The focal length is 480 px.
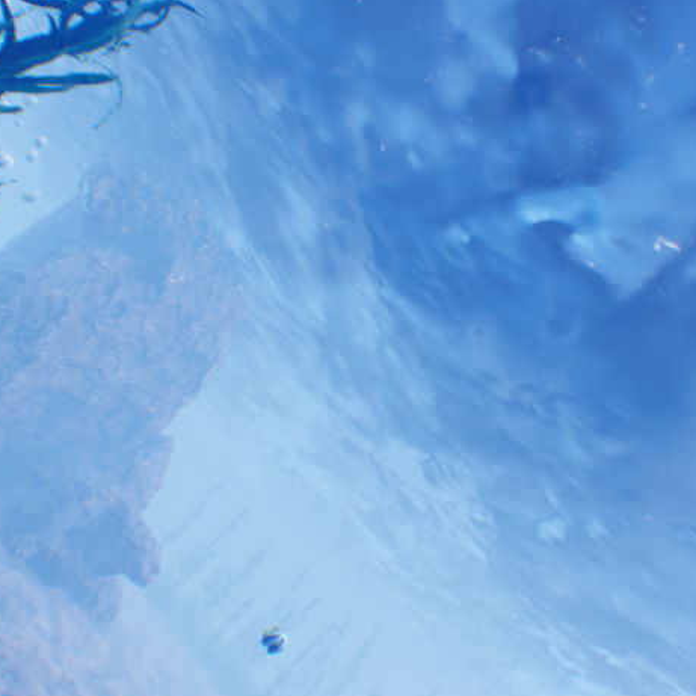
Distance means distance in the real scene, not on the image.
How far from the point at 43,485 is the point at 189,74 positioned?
49.1ft

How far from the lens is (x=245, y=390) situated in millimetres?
37201

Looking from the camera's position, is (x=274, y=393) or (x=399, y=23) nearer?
(x=399, y=23)

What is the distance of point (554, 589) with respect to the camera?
20.6m

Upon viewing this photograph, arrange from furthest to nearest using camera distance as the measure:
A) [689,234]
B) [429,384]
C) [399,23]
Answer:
1. [429,384]
2. [399,23]
3. [689,234]

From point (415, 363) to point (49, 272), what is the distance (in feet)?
43.7

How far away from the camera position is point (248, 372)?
3358 cm

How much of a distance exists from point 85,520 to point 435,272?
14552mm

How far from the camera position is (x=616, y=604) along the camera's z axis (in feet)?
58.0

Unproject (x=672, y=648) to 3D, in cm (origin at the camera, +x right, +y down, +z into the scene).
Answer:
(1169, 1076, 1675)

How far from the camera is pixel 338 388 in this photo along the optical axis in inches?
944

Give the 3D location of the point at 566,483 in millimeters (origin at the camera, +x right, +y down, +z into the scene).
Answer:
(7137, 4389, 15245)

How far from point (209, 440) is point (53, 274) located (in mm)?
52689

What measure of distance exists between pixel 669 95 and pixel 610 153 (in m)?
1.27

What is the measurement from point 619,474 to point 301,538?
186ft

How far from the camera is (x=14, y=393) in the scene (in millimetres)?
17389

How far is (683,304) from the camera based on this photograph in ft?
29.1

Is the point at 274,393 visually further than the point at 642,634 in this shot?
Yes

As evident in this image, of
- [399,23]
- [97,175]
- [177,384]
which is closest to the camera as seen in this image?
[399,23]

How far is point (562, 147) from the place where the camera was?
8733 millimetres

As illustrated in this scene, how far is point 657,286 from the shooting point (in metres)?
9.03

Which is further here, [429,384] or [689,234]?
[429,384]

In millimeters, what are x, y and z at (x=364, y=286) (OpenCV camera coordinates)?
(639, -2158, 16631)
